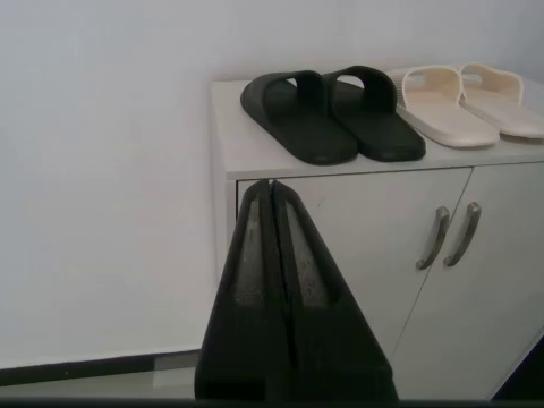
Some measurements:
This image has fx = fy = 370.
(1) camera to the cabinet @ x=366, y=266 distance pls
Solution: About 35.1 centimeters from the camera.
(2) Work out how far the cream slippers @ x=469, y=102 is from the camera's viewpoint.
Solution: About 37.1 centimeters from the camera.
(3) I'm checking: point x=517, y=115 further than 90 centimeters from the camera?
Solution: Nope
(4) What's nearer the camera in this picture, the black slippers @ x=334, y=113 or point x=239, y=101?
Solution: The black slippers @ x=334, y=113, it seems.
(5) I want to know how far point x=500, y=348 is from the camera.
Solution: It's 51.0 centimeters away.
